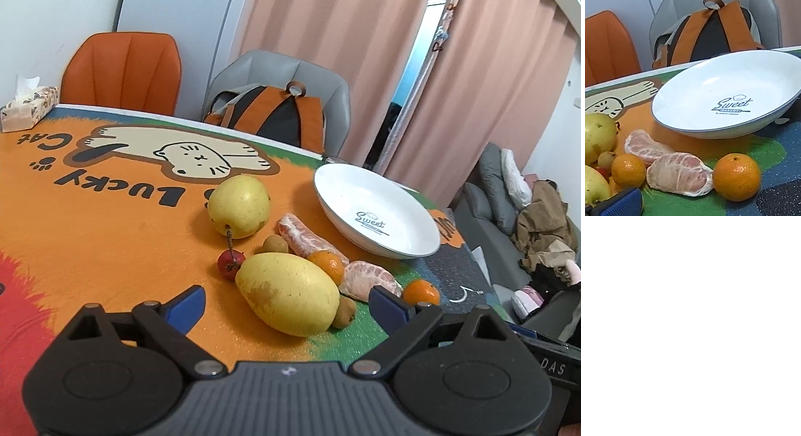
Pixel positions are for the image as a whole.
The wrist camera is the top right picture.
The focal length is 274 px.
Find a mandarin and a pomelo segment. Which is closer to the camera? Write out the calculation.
Mandarin: at (737, 177), depth ≈ 22.0 cm
Pomelo segment: at (680, 173), depth ≈ 25.7 cm
Comparison: 22.0 < 25.7
Closer to the camera: mandarin
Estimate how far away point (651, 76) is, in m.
0.568
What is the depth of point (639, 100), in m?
0.476
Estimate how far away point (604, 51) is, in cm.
108.7
